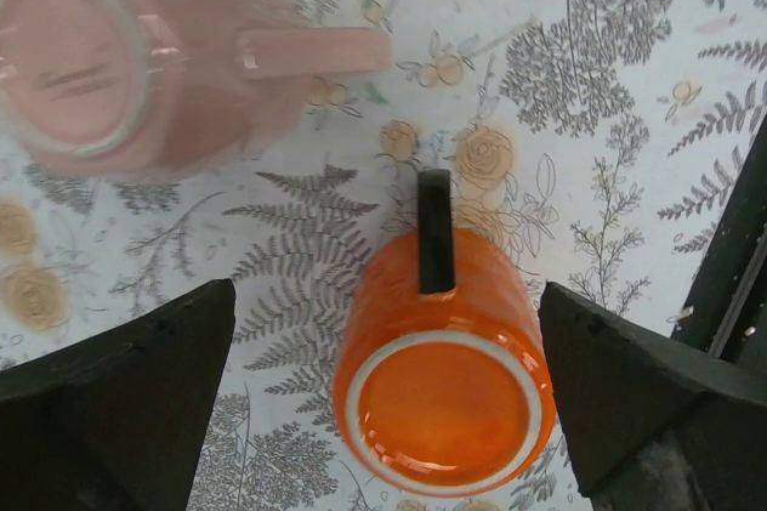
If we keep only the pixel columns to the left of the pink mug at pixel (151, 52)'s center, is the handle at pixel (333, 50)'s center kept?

no

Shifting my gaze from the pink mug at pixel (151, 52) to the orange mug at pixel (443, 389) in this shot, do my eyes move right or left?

right

